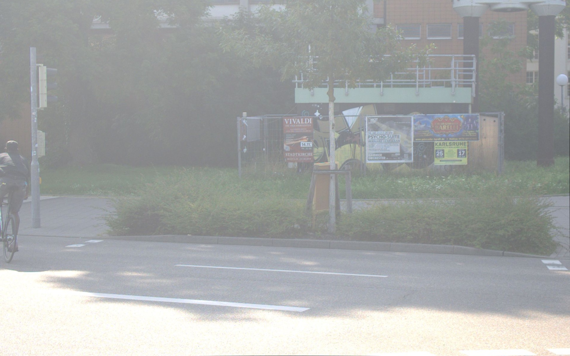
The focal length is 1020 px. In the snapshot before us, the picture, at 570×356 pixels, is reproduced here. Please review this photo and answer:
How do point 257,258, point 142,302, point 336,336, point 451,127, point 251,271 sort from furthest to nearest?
point 451,127 → point 257,258 → point 251,271 → point 142,302 → point 336,336

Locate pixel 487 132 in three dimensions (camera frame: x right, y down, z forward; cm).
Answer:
(532, -109, 2646)

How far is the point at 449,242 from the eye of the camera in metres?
16.2

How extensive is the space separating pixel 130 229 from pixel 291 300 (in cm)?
836

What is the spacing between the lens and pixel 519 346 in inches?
324

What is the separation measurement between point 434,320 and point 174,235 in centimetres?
877

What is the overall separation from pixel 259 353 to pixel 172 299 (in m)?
3.07

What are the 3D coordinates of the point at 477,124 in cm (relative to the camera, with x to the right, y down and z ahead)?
(498, -127, 2605)

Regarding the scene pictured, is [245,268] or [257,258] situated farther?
[257,258]

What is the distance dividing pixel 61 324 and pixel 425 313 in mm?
3508

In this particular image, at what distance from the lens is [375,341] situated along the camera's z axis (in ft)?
27.7

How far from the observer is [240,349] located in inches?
314

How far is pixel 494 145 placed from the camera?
27.2 meters

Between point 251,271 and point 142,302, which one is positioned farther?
point 251,271

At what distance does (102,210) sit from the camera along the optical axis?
891 inches

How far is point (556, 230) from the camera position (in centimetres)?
1589

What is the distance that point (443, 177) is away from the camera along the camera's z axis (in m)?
25.5

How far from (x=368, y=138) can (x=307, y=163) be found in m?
2.61

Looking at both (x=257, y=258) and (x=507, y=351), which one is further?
(x=257, y=258)

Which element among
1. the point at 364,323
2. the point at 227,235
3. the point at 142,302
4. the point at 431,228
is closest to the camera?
the point at 364,323

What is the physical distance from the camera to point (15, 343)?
810 centimetres

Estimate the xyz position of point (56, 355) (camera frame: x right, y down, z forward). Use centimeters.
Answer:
(-171, 136, 769)

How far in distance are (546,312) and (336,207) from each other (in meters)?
7.75
